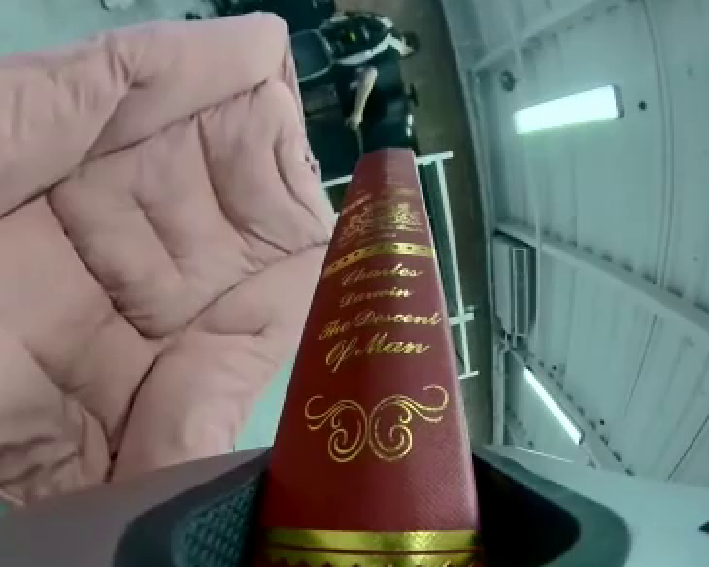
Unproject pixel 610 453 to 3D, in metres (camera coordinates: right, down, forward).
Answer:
(2.591, 1.713, 2.076)

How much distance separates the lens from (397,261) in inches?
4.26

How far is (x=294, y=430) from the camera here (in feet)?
0.25

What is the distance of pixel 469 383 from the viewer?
4.37 metres

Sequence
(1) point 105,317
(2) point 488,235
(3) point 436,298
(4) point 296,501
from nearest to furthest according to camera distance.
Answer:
(4) point 296,501
(3) point 436,298
(1) point 105,317
(2) point 488,235

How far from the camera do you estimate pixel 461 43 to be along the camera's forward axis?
2.76 meters

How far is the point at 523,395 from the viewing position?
13.235 feet

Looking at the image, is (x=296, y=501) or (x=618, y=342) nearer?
(x=296, y=501)

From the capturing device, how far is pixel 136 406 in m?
0.39

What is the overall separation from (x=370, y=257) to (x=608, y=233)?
274.9 centimetres

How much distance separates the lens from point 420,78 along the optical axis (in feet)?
9.66

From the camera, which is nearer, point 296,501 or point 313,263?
point 296,501

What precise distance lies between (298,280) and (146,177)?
352 mm

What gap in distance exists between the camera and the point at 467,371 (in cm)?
378.8

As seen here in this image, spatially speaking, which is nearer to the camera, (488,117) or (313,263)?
(313,263)

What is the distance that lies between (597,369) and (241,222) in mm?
3269

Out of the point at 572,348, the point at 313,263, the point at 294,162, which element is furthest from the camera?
the point at 572,348

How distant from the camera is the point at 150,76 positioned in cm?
32.5

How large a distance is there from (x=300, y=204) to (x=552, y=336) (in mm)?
3590

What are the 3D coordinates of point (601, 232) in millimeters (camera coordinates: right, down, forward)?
(2050, -463, 1983)

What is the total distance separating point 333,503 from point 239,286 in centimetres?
58.9

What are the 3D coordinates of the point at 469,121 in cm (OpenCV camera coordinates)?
(134.1, -197.0, 314.9)

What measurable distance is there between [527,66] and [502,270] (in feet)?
7.63
